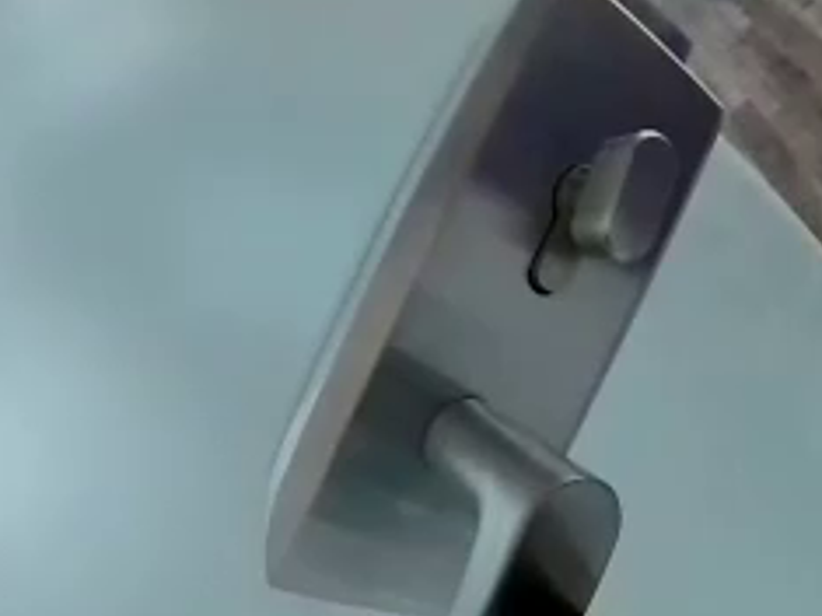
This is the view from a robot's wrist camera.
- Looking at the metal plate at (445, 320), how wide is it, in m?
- Just about 0.064 m.
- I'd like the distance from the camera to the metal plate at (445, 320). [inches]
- About 4.8 in.
